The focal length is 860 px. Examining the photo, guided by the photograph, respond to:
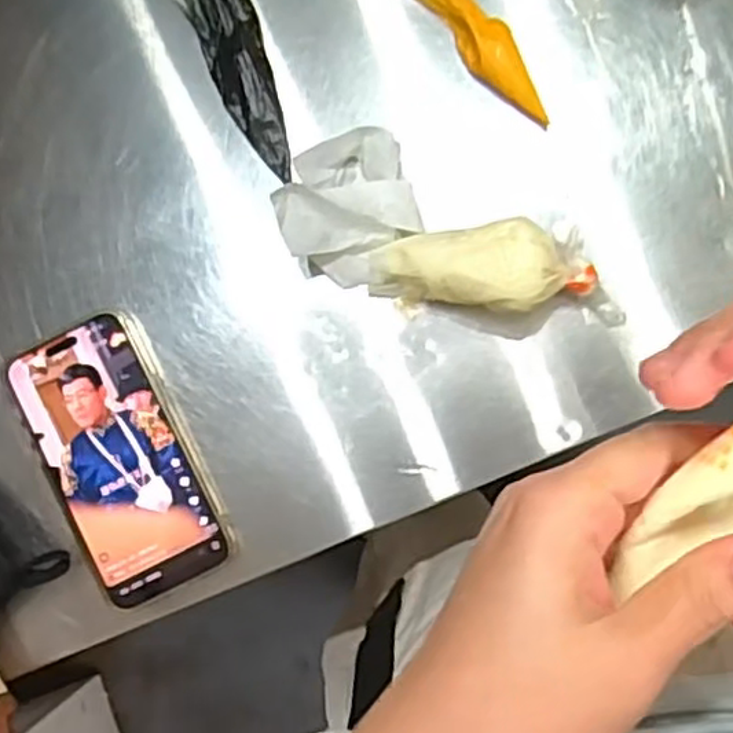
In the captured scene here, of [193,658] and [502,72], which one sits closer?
[502,72]

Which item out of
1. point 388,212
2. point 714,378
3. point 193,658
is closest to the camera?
point 714,378

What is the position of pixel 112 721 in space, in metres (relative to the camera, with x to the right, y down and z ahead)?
(-0.369, 0.514, 1.251)

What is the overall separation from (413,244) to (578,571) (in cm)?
28.1

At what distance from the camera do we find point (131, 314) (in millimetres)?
502

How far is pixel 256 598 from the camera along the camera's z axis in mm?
1320

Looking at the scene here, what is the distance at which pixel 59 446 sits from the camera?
1.615ft

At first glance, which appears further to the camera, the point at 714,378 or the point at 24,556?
the point at 24,556

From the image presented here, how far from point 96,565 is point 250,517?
8.9 centimetres

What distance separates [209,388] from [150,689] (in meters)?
0.960

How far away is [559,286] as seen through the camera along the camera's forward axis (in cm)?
46.2

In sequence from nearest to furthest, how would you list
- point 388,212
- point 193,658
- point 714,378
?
point 714,378 → point 388,212 → point 193,658

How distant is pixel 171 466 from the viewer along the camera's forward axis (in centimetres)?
48.6

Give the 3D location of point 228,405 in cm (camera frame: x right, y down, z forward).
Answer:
(-8.0, 2.2, 49.7)

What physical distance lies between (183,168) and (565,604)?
37.5 centimetres

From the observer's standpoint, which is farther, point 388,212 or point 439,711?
point 388,212

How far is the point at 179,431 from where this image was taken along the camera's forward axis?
1.598 ft

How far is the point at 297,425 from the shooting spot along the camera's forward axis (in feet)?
1.614

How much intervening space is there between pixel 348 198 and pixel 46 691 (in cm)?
102.9

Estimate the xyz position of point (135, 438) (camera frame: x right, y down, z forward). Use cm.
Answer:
(-13.1, 4.1, 48.8)

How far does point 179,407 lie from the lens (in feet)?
1.624

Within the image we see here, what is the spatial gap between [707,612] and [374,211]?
11.75 inches

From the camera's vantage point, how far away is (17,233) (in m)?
0.514
